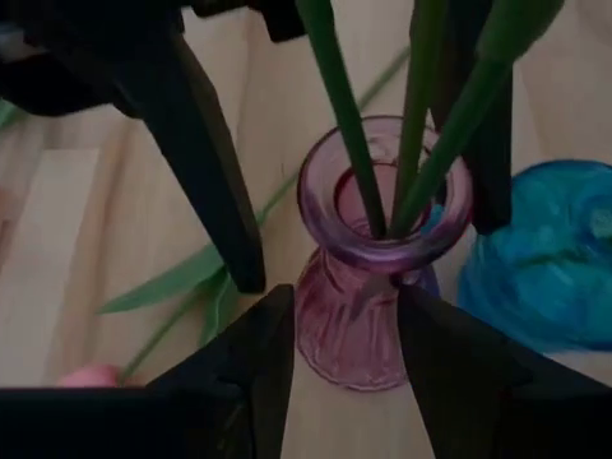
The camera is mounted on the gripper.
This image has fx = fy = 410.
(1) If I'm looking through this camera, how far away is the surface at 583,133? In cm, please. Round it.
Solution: I'd estimate 25 cm.
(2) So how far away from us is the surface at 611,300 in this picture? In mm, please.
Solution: Somewhere near 127 mm.
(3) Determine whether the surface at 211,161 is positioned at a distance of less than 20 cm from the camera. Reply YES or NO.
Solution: YES.
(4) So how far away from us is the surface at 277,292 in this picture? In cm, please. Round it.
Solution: Close to 10 cm.
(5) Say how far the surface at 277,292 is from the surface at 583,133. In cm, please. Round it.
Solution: Approximately 24 cm.
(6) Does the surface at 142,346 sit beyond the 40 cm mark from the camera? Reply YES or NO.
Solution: NO.
